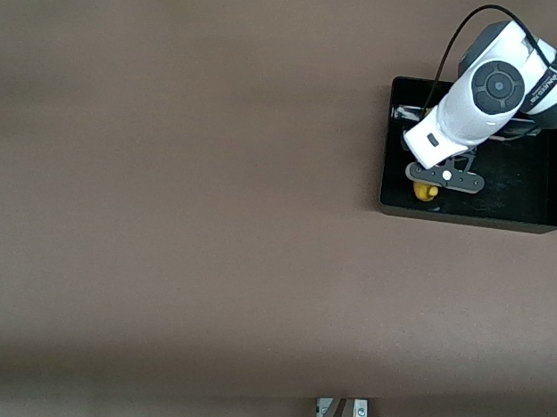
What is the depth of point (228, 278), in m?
1.035
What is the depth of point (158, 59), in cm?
117.6
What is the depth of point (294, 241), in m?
1.054
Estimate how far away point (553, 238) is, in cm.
105.5
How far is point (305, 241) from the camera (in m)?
1.056
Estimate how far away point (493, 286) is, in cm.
103.0
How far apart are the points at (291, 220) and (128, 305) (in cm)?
31.9
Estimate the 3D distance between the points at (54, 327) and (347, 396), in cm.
51.8
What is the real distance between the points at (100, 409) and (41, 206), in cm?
37.8
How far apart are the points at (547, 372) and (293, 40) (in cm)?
78.0
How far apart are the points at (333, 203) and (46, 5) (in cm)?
73.8
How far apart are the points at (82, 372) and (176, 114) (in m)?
0.484
